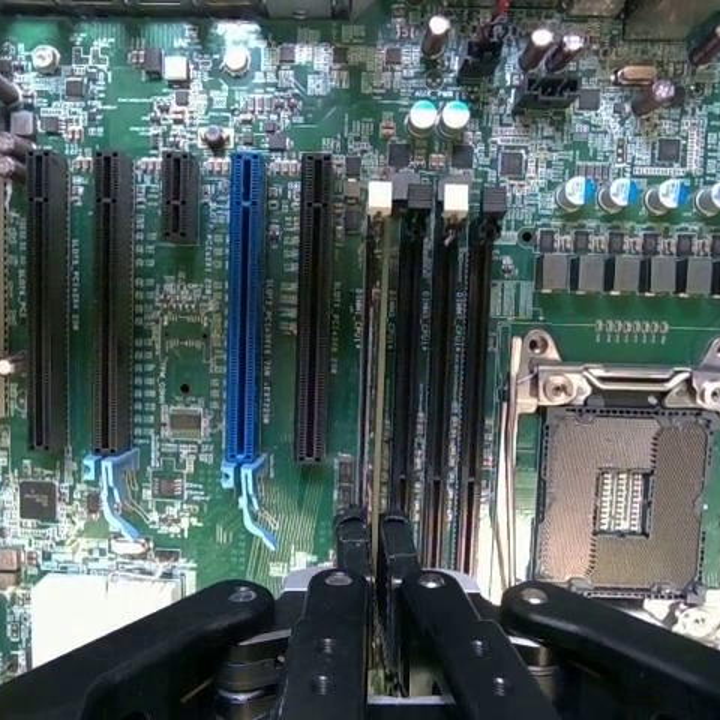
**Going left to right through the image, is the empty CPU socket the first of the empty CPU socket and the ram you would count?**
No.

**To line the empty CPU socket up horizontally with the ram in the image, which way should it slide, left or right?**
Left.

